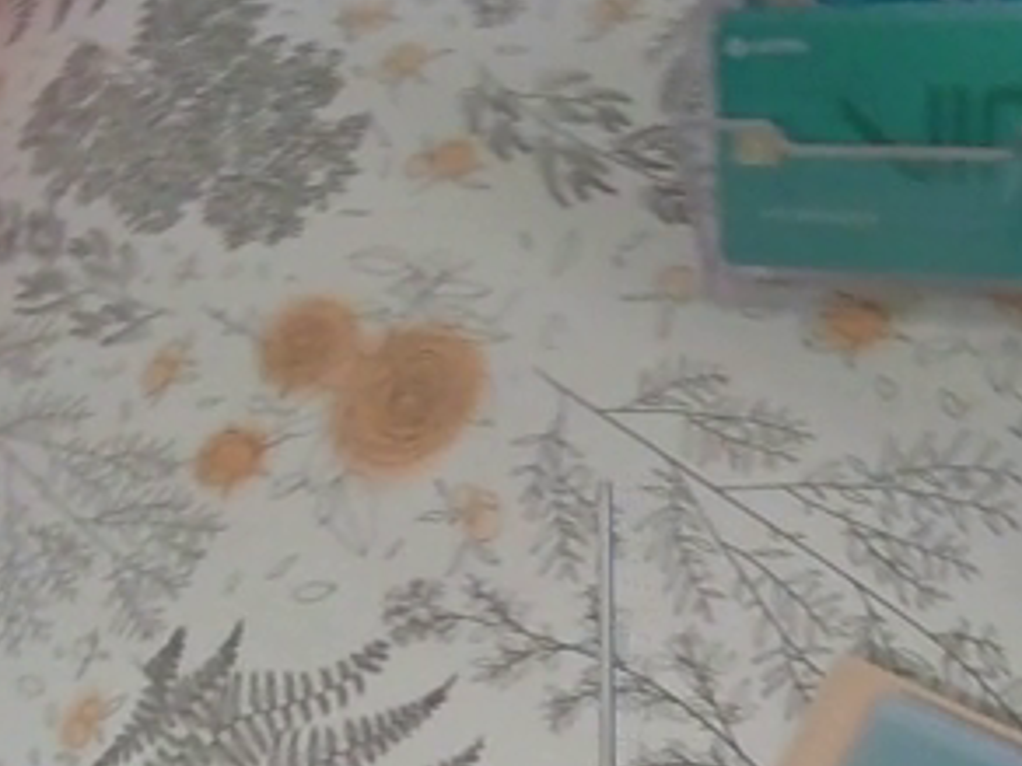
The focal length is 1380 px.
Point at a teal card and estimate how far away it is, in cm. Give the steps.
Pixel: (876, 82)
Edge pixels: (918, 5), (918, 274)
Apparent span = 274 - 5 = 269 px
Physical span ~ 5.7 cm
Depth = focal length * physical span / apparent span = 1380 * 5.7 / 269 = 29.2 cm
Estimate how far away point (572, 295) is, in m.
0.361
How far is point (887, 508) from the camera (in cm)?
30.4
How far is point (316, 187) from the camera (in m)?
0.414
